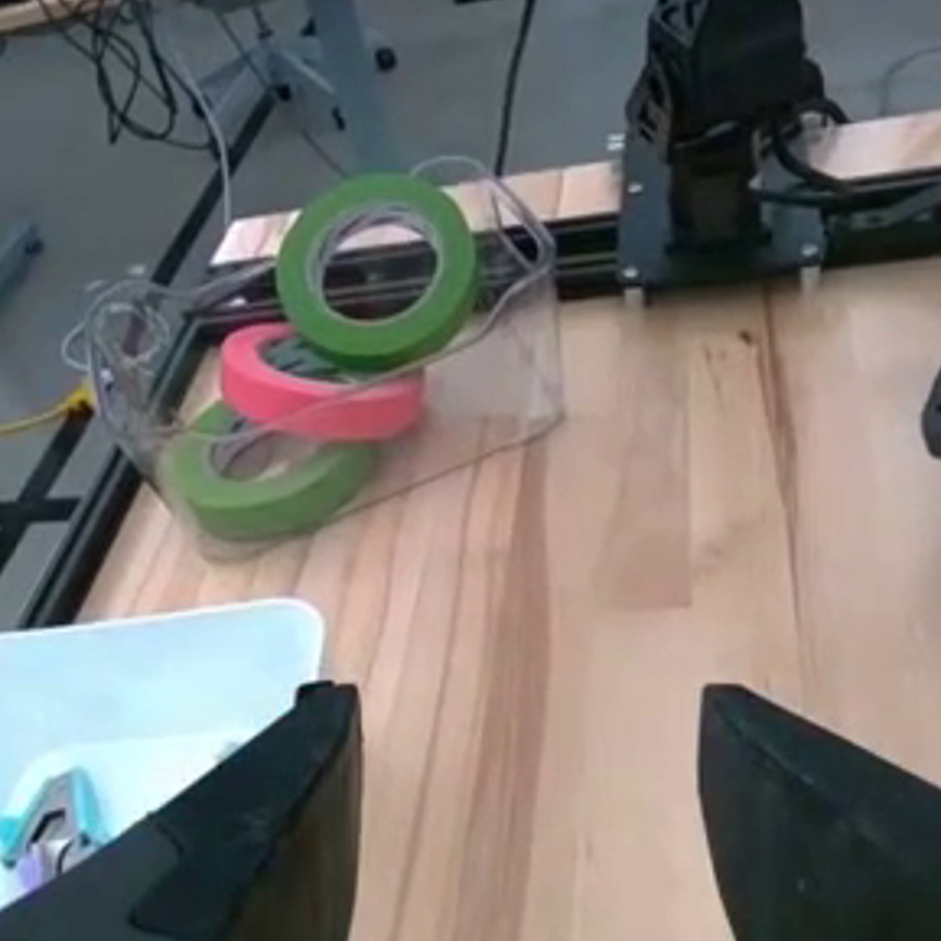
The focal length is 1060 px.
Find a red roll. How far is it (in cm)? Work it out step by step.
Position in the image: (291, 395)
Edge pixels: (223, 356), (408, 425)
Span in the image = sqrt((408 - 223)**2 + (425 - 356)**2) = 197 px
Real span ~ 11.4 cm
Depth = focal length * real span / span in the image = 1060 * 11.4 / 197 = 61.3 cm
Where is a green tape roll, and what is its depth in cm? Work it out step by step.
Position in the image: (372, 346)
Edge pixels: (310, 342), (450, 202)
Span in the image = sqrt((450 - 310)**2 + (342 - 202)**2) = 198 px
Real span ~ 11.7 cm
Depth = focal length * real span / span in the image = 1060 * 11.7 / 198 = 62.6 cm
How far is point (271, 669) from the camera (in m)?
0.472
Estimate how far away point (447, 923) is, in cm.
42.0
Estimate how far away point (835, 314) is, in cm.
62.4
